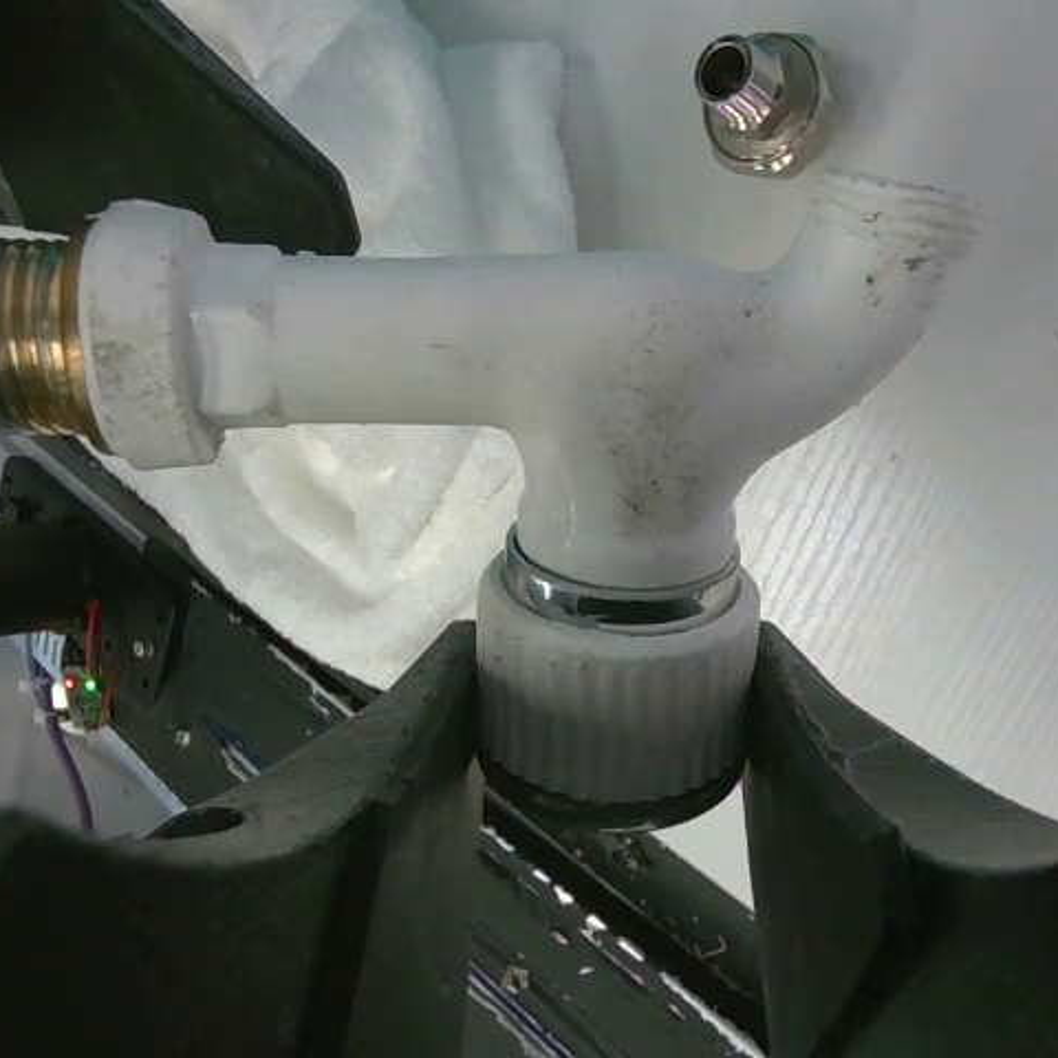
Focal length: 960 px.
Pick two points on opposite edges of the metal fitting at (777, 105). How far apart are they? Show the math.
True size: about 3.8 cm
Opposite edges: (704, 105), (829, 105)
Size in the image = 829 - 704 = 125 px
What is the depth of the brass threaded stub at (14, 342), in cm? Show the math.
True size: about 1.9 cm
Opposite edges: (4, 240), (24, 431)
Size in the image = sqrt((24 - 4)^2 + (431 - 240)^2) = 192 px
Distance from the camera = focal length * true size / size in the image = 960 * 1.9 / 192 = 9.5 cm
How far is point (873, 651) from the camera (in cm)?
30.0
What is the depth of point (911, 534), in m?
0.291
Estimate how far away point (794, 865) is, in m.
0.087
